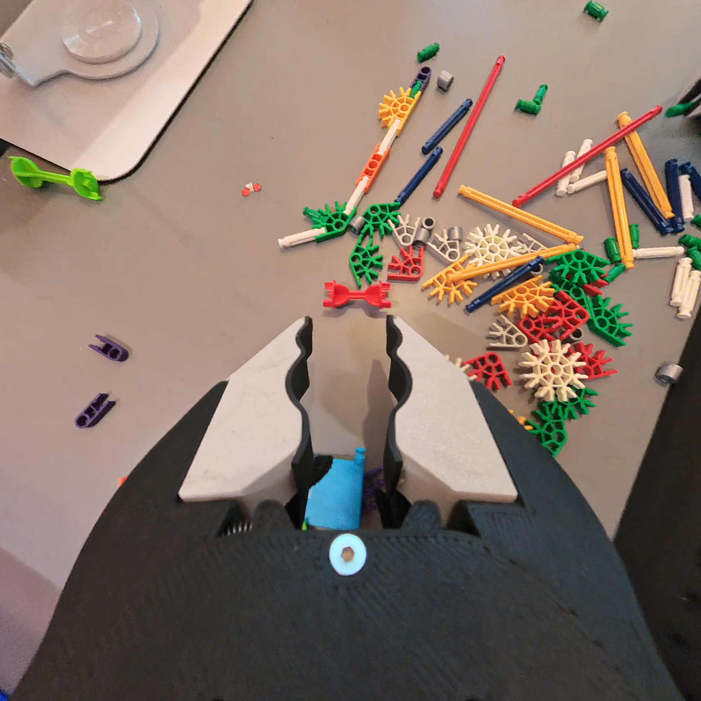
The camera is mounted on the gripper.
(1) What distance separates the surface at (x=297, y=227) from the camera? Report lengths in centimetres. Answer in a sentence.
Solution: In this image, the depth of the surface at (x=297, y=227) is roughly 21.3 cm.
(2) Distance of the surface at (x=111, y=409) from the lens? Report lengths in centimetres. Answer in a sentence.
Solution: The distance between the lens and the surface at (x=111, y=409) is 19.2 cm.
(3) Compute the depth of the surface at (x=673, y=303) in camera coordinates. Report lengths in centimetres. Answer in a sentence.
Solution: The surface at (x=673, y=303) sits 19.3 cm from the camera.
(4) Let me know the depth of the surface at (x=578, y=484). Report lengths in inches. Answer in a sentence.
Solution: The surface at (x=578, y=484) appears at a camera distance of 7.0 in.
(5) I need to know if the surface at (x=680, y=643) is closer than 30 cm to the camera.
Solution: Yes
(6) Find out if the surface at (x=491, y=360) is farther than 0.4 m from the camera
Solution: No
